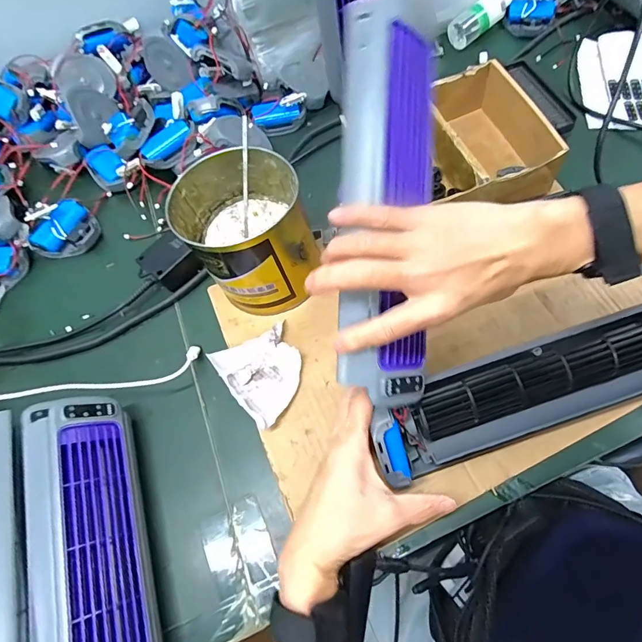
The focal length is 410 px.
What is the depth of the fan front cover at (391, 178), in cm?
29.9
